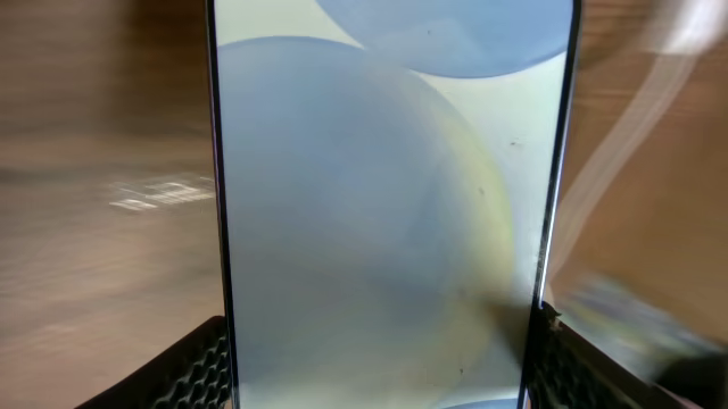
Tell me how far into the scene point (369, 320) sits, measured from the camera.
Roughly 8.6 centimetres
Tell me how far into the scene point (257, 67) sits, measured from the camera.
Roughly 7.5 centimetres
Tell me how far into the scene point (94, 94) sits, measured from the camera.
Roughly 11.4 centimetres
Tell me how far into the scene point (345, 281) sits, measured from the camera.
Roughly 8.4 centimetres
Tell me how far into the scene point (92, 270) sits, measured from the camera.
Roughly 14.3 centimetres
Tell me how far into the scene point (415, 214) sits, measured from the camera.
Roughly 8.1 centimetres
